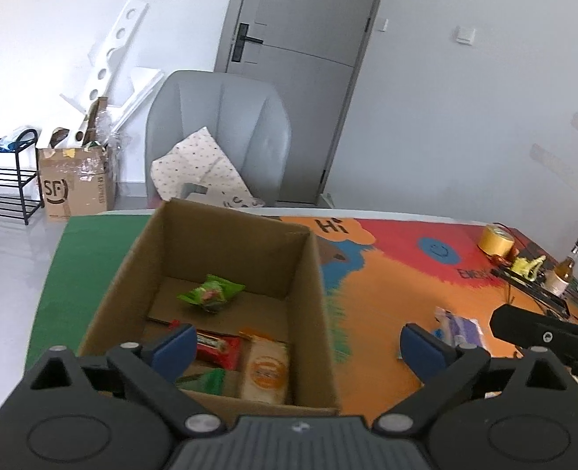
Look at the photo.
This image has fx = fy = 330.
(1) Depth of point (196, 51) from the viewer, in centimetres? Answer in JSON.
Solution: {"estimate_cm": 158.1}
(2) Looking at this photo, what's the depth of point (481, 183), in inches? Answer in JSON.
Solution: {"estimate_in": 43.5}
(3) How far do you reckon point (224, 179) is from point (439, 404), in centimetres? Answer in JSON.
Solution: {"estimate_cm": 104.5}
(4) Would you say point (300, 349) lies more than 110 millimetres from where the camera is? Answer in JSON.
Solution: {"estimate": true}
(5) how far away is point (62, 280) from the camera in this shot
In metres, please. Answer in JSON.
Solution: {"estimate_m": 0.319}
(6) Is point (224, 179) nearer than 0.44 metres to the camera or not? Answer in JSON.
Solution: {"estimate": false}
